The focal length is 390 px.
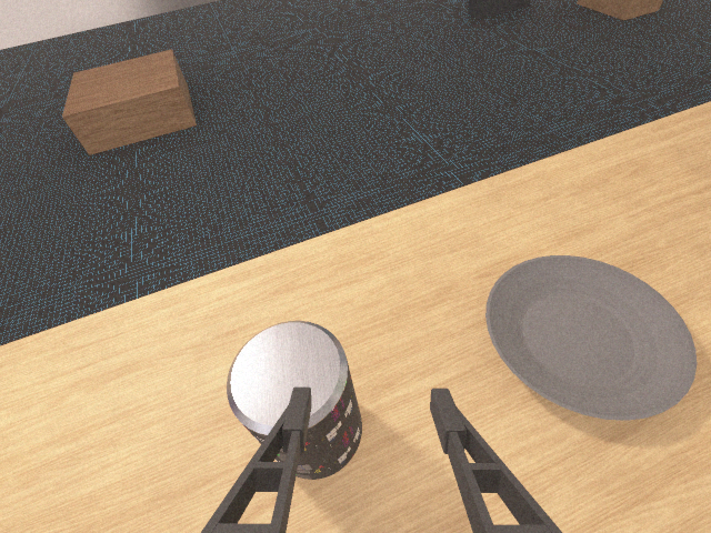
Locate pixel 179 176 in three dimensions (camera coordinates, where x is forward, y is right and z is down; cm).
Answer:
(184.5, -83.8, -43.1)

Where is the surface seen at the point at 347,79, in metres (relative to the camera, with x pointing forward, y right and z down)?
(2.343, -0.050, -1.132)

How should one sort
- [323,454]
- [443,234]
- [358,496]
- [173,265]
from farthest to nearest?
[173,265] → [443,234] → [358,496] → [323,454]

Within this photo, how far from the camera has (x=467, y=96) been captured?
81.38 inches

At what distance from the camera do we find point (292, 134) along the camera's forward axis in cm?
198.6

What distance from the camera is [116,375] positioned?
0.37 metres

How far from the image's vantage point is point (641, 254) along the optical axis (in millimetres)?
397

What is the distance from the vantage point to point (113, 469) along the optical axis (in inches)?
12.24

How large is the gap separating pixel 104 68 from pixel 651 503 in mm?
2893

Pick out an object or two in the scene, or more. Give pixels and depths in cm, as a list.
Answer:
- can (291,366): 23.2 cm
- plate (591,338): 33.9 cm

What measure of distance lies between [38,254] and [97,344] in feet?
5.16

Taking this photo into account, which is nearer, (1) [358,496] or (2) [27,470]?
(1) [358,496]

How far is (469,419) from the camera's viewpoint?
1.012ft

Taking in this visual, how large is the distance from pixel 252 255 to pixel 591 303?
124.6 centimetres

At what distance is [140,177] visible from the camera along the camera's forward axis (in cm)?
187.2

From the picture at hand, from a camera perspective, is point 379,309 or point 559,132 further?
point 559,132

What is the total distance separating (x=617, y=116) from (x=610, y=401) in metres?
2.00

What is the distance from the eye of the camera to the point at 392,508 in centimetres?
27.5
